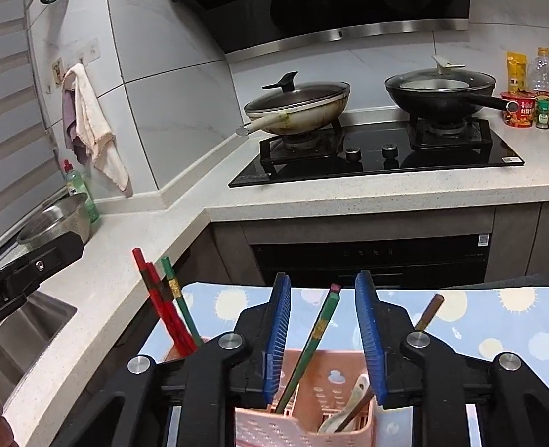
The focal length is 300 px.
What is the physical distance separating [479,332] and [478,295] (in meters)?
0.06

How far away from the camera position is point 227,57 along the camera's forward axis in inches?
41.05

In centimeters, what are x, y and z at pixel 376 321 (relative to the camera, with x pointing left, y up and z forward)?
(-2.8, -2.8, 8.2)

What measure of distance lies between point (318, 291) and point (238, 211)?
1.095 ft

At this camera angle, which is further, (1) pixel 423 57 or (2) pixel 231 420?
(1) pixel 423 57

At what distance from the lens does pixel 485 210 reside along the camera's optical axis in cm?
53.0

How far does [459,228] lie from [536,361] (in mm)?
375

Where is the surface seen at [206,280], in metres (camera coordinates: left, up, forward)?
(0.173, -0.144, 0.756)

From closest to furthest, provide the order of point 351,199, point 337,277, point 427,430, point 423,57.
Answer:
point 427,430 < point 351,199 < point 337,277 < point 423,57

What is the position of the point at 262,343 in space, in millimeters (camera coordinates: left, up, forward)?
(4, -34, 82)

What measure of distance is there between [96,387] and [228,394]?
531 mm

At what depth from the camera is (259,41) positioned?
0.96 meters

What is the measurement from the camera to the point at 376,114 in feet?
3.34

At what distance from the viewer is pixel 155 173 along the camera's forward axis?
778 millimetres

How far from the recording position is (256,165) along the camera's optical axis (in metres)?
0.90

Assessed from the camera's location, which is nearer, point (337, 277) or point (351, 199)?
point (351, 199)

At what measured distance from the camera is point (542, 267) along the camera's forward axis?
1.783ft

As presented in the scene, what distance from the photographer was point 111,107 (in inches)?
27.32

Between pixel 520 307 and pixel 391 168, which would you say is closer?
pixel 520 307

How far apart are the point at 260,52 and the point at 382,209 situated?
0.78 m

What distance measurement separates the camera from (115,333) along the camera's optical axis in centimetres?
47.0

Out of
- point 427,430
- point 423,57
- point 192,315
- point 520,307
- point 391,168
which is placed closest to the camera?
point 427,430
